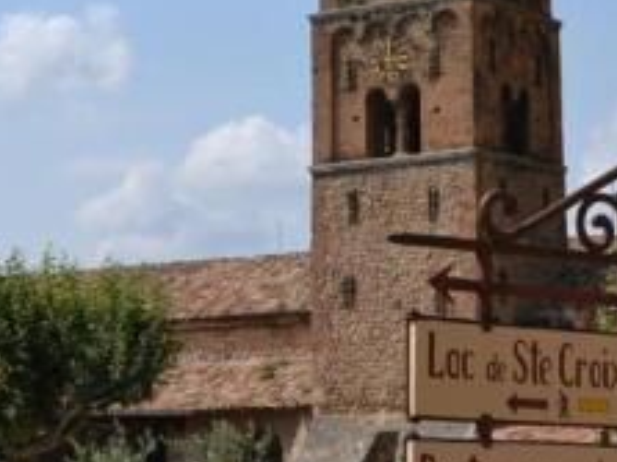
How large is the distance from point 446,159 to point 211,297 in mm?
9143

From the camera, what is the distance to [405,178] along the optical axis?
129ft

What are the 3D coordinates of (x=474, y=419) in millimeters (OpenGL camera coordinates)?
(678, -766, -7432)

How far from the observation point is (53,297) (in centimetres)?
3621

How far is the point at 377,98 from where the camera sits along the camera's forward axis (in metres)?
40.6

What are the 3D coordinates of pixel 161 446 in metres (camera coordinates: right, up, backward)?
(-3.45, -5.06, -42.80)

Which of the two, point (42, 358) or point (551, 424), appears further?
point (42, 358)

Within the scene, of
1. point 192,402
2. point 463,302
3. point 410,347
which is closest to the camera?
point 410,347

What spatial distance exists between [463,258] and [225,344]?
11063 mm

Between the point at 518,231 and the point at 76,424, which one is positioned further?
the point at 76,424

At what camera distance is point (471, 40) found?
128 ft

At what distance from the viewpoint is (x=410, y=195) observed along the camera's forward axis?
39.2 m

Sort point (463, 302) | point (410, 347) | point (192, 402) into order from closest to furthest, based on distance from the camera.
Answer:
point (410, 347) → point (463, 302) → point (192, 402)

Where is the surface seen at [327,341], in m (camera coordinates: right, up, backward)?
(0.42, -2.42, -39.75)

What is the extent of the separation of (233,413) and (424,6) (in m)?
10.4

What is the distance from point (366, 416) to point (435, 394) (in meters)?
31.8

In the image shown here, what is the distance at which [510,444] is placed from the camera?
7.55m

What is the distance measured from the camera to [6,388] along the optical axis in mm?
35461

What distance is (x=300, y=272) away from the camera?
147ft

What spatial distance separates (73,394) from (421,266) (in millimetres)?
7733

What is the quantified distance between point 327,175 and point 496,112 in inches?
158

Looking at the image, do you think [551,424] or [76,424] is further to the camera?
[76,424]

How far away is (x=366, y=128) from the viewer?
40.3 metres
